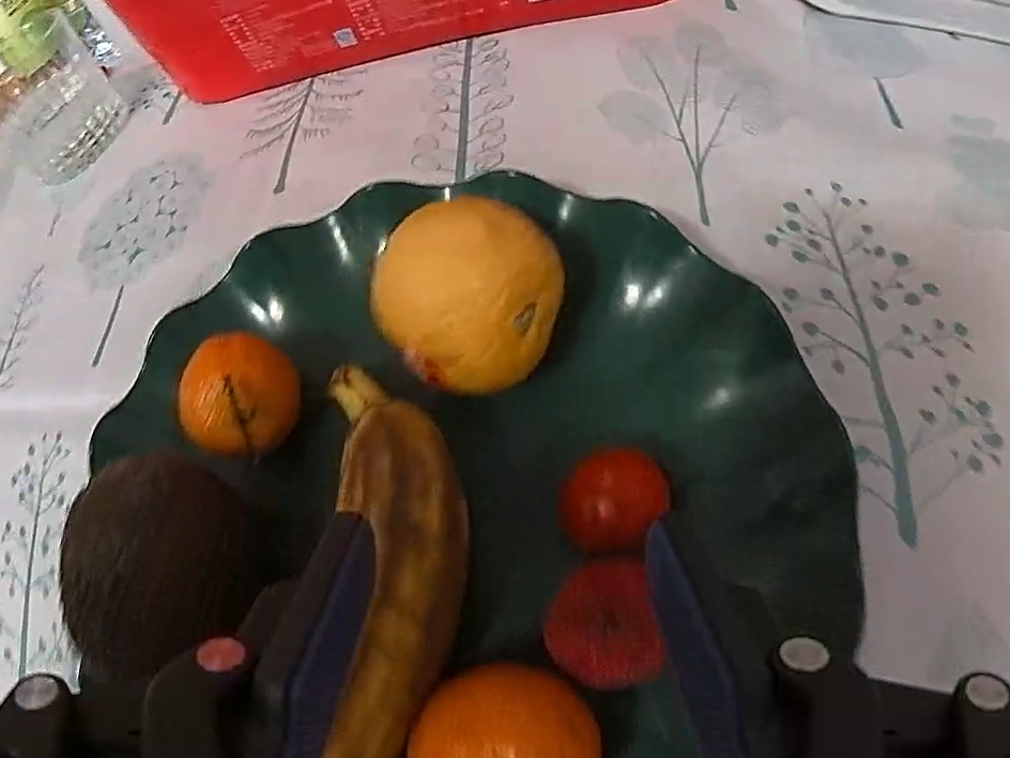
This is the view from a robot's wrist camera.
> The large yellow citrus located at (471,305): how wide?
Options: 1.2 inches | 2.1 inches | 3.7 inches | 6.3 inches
2.1 inches
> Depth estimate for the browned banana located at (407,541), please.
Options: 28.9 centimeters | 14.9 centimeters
14.9 centimeters
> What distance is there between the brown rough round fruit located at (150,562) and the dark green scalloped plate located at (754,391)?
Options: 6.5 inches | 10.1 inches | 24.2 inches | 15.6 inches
6.5 inches
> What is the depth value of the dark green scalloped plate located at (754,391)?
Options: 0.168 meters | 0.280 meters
0.168 meters
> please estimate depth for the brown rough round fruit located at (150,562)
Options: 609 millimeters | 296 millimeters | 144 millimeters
144 millimeters
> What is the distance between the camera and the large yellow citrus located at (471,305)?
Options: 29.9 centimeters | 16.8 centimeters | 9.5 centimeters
16.8 centimeters
